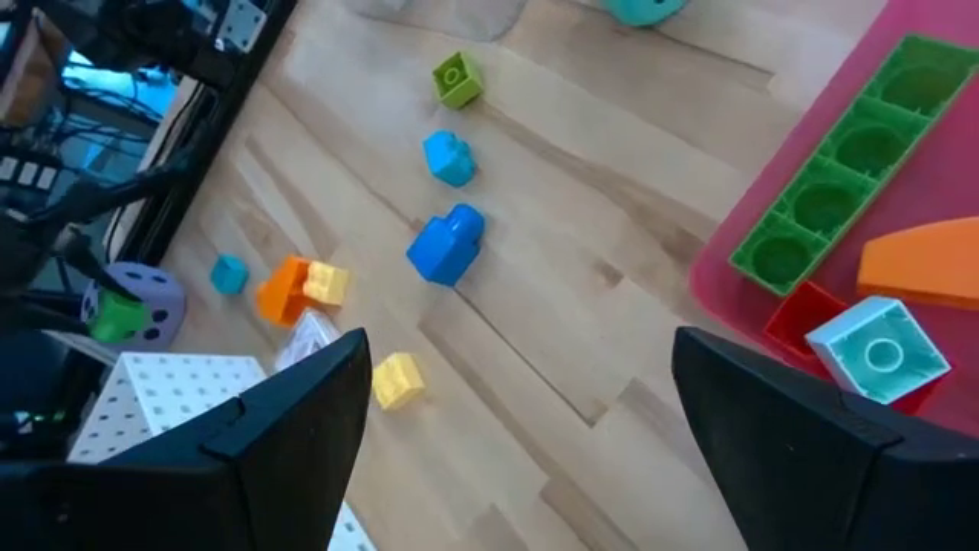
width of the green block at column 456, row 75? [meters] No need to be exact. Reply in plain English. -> The physical width of the green block at column 456, row 75 comes out to 0.04 meters.
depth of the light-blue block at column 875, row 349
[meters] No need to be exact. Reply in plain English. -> The depth at the light-blue block at column 875, row 349 is 0.17 meters.
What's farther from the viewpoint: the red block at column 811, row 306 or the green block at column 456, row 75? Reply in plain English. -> For the red block at column 811, row 306 versus the green block at column 456, row 75, the deeper object is the green block.
